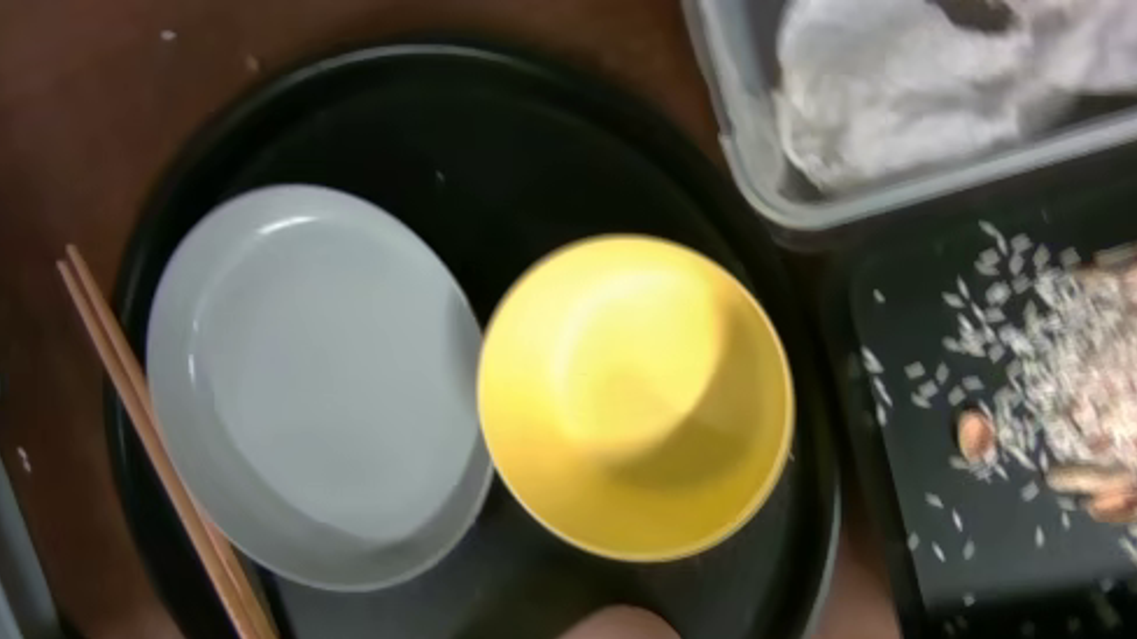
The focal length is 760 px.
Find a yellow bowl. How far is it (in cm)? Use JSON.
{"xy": [639, 404], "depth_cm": 32.3}
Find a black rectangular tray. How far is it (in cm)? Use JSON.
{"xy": [1042, 626], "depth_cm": 30.4}
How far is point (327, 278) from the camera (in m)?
0.355
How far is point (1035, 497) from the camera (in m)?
0.295
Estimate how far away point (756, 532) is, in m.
0.324
